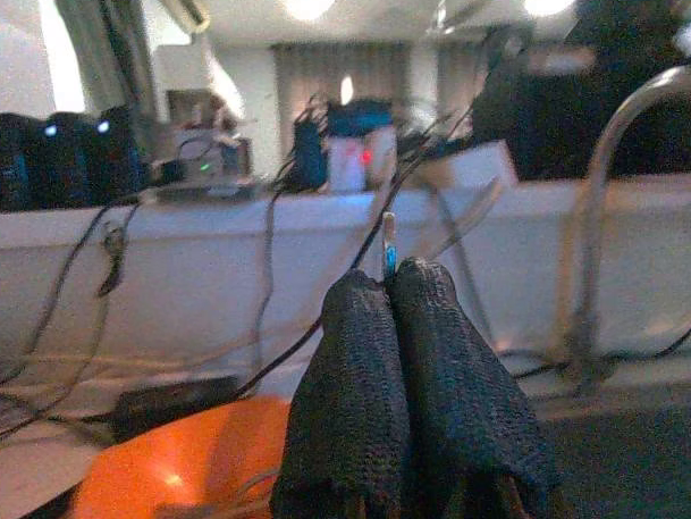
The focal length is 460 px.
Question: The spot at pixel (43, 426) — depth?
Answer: 47.2 cm

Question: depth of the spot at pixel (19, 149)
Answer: 50.1 cm

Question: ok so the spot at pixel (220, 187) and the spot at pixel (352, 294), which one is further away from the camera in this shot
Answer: the spot at pixel (220, 187)

